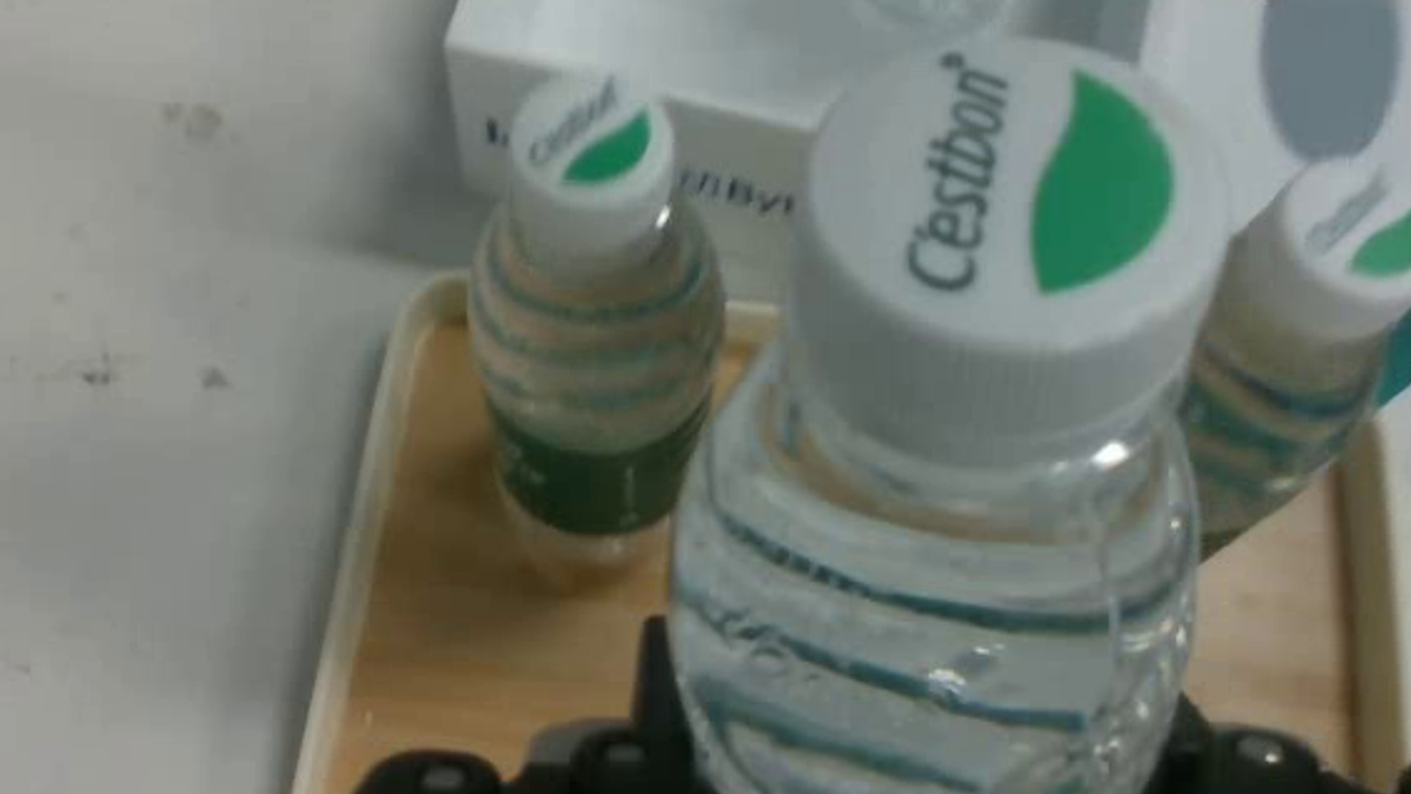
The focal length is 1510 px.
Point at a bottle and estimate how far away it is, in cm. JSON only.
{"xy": [593, 283], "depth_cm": 30.5}
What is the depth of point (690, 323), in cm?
32.8
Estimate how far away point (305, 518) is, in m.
0.466
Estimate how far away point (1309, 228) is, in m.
0.287
